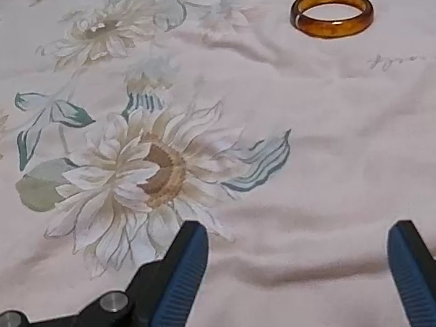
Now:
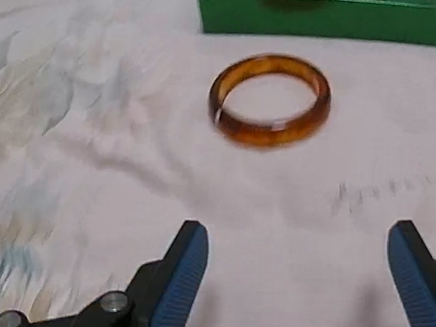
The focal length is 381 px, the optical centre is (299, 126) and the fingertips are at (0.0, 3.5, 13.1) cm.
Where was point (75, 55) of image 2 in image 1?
out of view
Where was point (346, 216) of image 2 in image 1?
[380, 70]
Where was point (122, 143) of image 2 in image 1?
[228, 35]
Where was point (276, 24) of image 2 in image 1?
out of view
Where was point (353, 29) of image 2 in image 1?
out of view
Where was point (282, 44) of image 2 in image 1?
out of view
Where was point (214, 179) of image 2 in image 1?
[295, 52]
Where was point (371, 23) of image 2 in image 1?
out of view
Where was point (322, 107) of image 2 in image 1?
[367, 17]
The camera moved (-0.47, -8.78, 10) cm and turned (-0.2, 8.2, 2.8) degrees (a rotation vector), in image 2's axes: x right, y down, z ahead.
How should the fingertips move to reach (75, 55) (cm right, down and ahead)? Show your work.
In image 1: out of view, so can't triangulate
Estimated depth ≈ 27.6 cm
Right of the camera ≈ -18.7 cm
Down from the camera ≈ -5.9 cm
Offset = (right, down, depth) − fingertips = (-18.7, -5.9, 27.6) − (0.0, 3.5, 13.1) = (-18.7, -9.4, 14.5) cm
Between the fingers? no
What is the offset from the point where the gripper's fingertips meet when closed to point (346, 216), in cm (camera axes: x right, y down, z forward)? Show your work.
In image 1: (380, 70)
Lens distortion: small
With the camera's turn undone = (380, 70) rotated by (0.2, -8.2, -2.8) degrees = (322, 67)
Parallax in y = 67 − 216 = -149 px
Pixels from centre = 67 − 126 = -59 px
Depth = (focal length × move down − pixels from centre × move ahead) / parallax = (381 × (-8.78) − (-59) × 10) / (-149) = (-3345.18 − (-590)) / (-149) = -2755.18 / (-149) = 18.5 cm
Right of the camera = (x − centre x) × depth / focal length = (346 − 299) × 18.5 / 381 = 2.3 cm
Down from the camera = (y − centre y) × depth / focal length = (216 − 126) × 18.5 / 381 = 4.4 cm
Offset = (right, down, depth) − fingertips = (2.3, 4.4, 18.5) − (0.0, 3.5, 13.1) = (2.3, 0.9, 5.4) cm
Between the fingers? no
